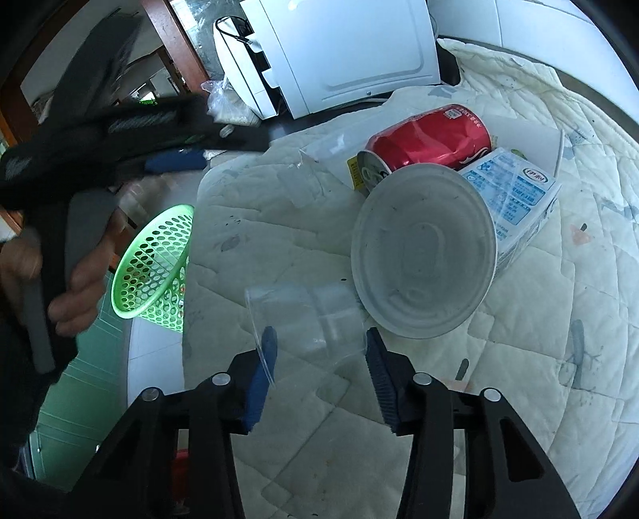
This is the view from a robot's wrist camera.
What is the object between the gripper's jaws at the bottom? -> A clear plastic cup
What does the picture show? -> A gripper reaches toward a clear plastic cup on a white quilted cloth, near a red can, a round translucent lid or container and a blue-and-white box.
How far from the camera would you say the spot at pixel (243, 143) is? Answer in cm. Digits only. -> 12.1
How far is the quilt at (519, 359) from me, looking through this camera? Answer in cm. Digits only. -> 10.2
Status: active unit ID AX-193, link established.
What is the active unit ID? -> AX-193
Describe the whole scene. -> A white quilted cloth is spread out with a clear plastic cup, a round translucent item, a red can and a blue-and-white box on it. Black gripper jaws come in from the bottom, and a hand holds a black device on the left. A green basket and a white appliance-like object are in the background.
